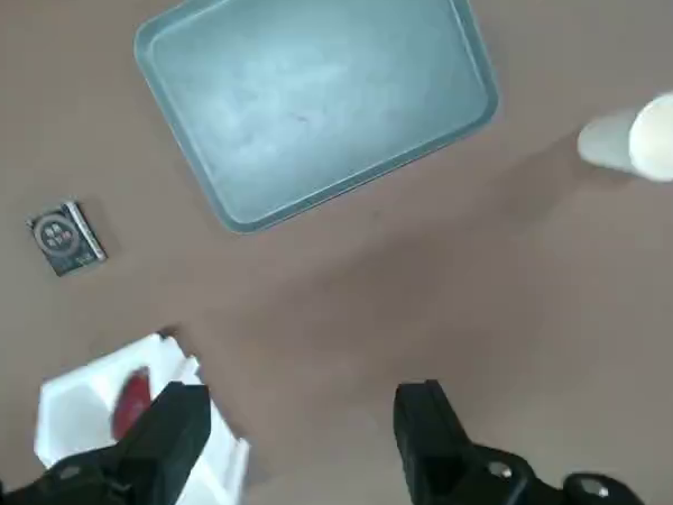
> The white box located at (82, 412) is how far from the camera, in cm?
52.3
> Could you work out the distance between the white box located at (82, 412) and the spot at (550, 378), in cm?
60.1
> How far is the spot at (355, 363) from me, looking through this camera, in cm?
56.5
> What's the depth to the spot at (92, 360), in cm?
55.1
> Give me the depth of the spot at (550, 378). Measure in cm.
58.1
